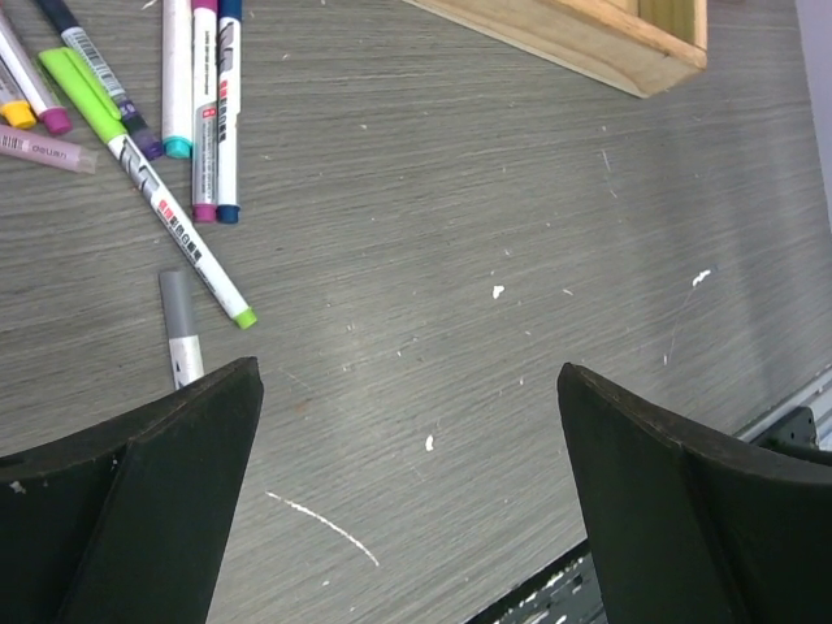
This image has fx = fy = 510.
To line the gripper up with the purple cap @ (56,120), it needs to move 14.6 centimeters to the left.
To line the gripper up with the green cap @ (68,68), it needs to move 14.3 centimeters to the left.
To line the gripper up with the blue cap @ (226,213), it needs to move 8.8 centimeters to the left.
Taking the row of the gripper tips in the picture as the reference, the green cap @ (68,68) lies above it.
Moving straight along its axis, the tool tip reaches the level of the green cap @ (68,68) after 12.8 centimeters.
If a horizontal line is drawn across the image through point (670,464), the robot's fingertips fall above it.
